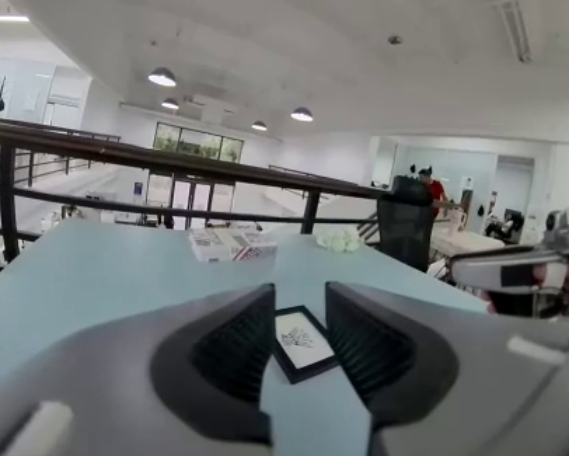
Taking depth into account, what's the distance between the spot at <170, 24> and the spot at <443, 58>?
A) 10.2 meters
B) 5.3 meters
B
What's the camera depth reading for the spot at <484, 61>?
A) 1.2 meters
B) 1.9 meters
B
What distance is the spot at <147, 141> from the camera at?
A) 5.5 meters
B) 2.6 meters
A
For this image, is the spot at <373, 365> less than 0.1 meters away from the camera?
A) No
B) Yes
B
Quick check: how far is the spot at <484, 61> from the spot at <373, 365>?
A) 3.2 meters
B) 4.7 meters
C) 1.5 meters
D) 2.2 meters
B
Given the spot at <485, 242> and the spot at <443, 58>, return the one closer to the camera.
A) the spot at <443, 58>
B) the spot at <485, 242>
B
